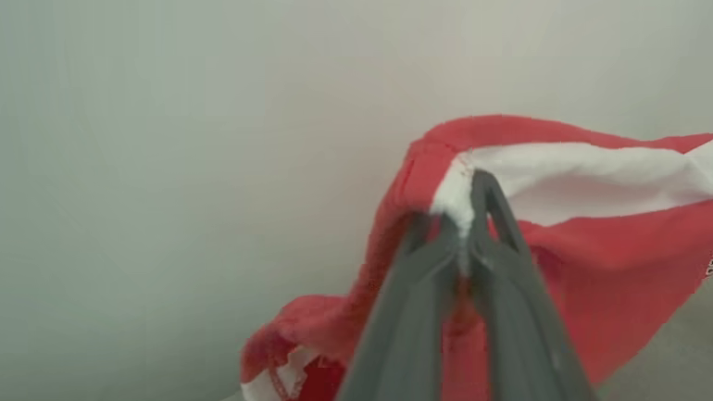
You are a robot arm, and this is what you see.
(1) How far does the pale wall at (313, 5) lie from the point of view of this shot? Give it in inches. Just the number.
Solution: 9.9
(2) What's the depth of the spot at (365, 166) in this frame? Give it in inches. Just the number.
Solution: 12.8
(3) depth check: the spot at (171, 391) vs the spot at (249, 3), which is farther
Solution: spot at (171, 391)
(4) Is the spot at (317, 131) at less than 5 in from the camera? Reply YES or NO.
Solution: NO
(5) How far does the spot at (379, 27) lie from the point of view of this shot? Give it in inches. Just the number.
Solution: 10.8
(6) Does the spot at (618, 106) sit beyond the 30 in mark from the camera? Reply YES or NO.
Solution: NO
